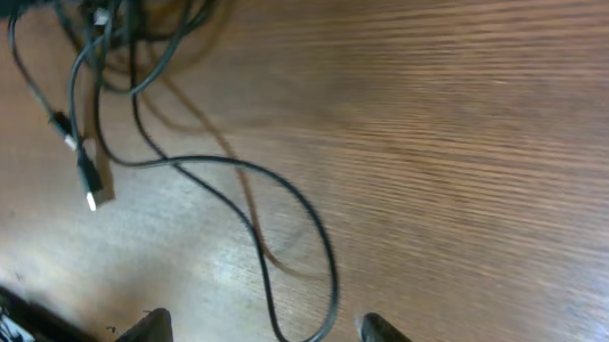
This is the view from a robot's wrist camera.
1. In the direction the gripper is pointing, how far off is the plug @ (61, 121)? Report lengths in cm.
20.8 centimetres
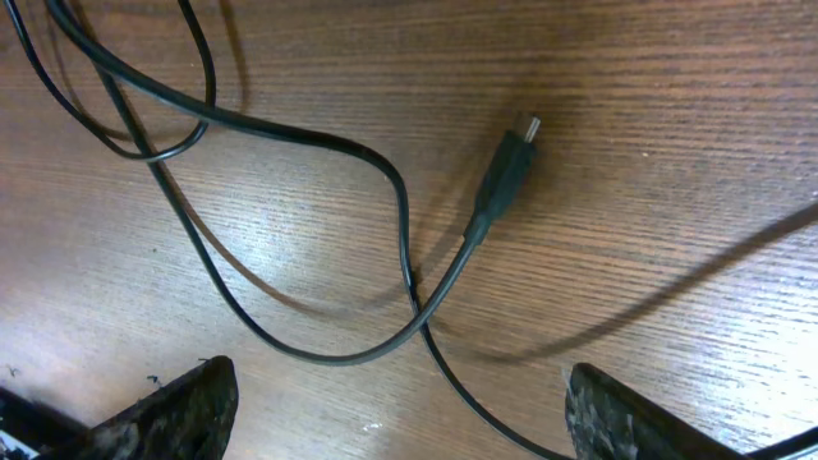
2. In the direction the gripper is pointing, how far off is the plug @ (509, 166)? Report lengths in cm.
4.4 centimetres
